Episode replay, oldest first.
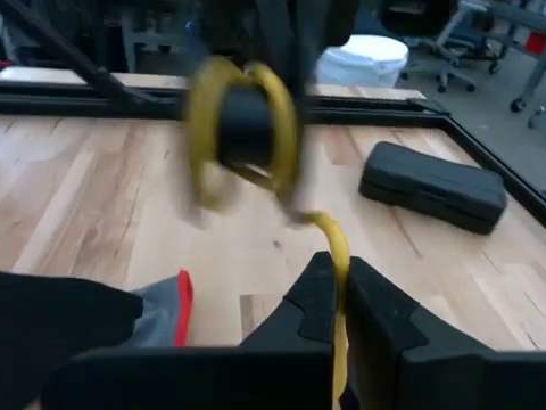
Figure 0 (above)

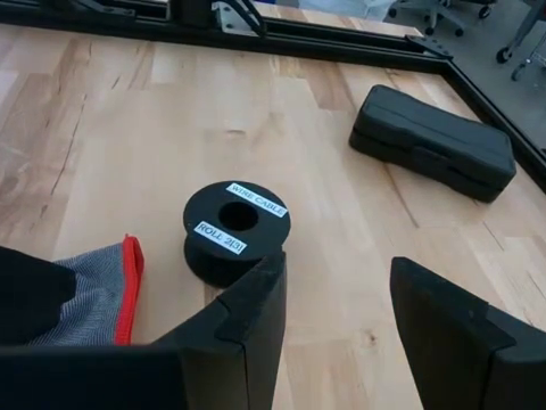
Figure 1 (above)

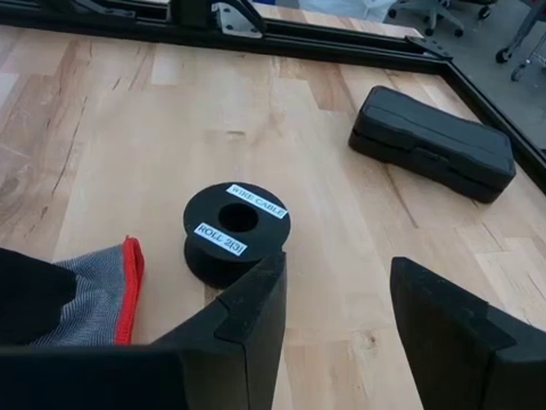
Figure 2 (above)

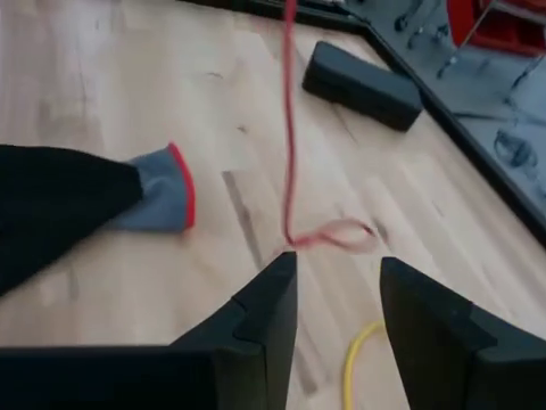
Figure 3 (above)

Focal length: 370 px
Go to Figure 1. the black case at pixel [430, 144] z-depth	344 mm
